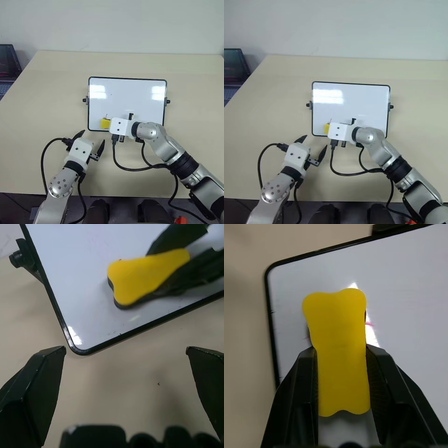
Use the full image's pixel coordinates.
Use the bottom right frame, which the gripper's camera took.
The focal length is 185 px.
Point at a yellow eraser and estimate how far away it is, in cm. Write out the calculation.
Location: (338, 346)
Edge pixels: (333, 292), (341, 410)
Apparent span = sqrt((341 - 333)^2 + (410 - 292)^2) = 118 px
Real span ≈ 6.1 cm
Distance from the camera = focal length * real span / apparent span = 185 * 6.1 / 118 = 9.6 cm
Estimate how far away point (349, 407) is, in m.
0.09
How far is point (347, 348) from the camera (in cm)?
9.3
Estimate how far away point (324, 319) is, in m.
0.10
